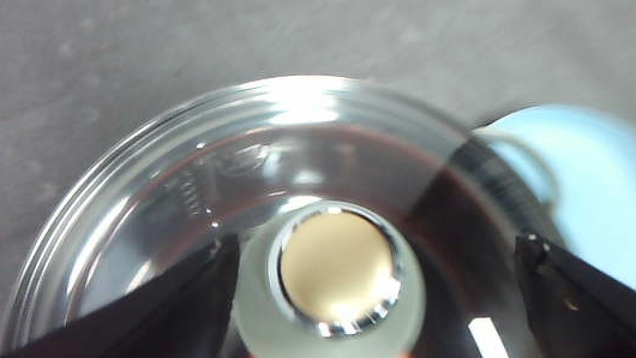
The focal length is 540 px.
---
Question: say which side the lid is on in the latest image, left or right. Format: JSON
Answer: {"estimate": "left"}

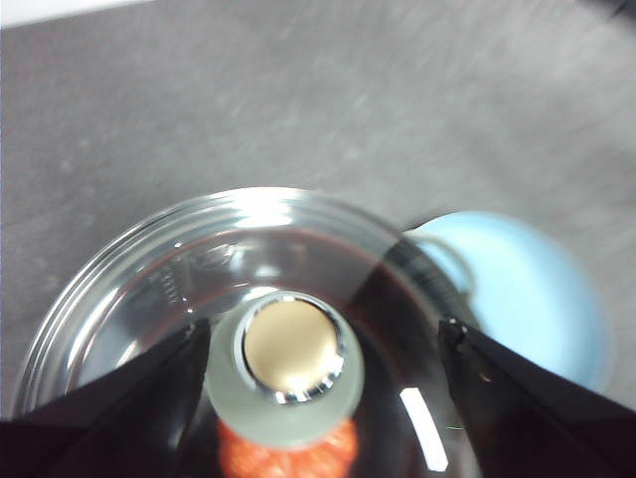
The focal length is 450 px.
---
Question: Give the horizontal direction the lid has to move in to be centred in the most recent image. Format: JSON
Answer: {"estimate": "right"}

